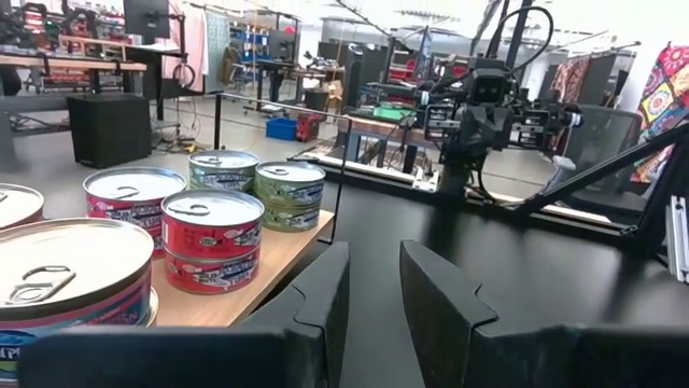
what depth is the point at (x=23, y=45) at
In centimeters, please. 273.8 centimeters.
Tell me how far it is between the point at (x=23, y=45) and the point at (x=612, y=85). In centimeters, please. About 526.2 centimeters apart.
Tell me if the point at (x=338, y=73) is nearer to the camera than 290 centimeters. no
